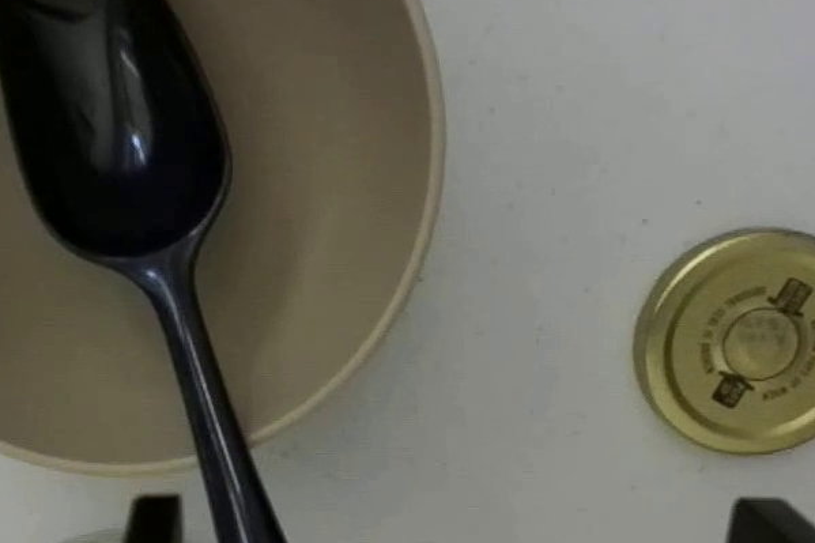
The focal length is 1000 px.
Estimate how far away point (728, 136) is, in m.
0.28
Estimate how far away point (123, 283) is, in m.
0.29
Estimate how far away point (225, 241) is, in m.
0.29
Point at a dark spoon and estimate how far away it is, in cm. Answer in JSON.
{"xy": [112, 113], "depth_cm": 25.1}
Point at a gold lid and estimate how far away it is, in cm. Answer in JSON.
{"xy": [758, 331], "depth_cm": 28.7}
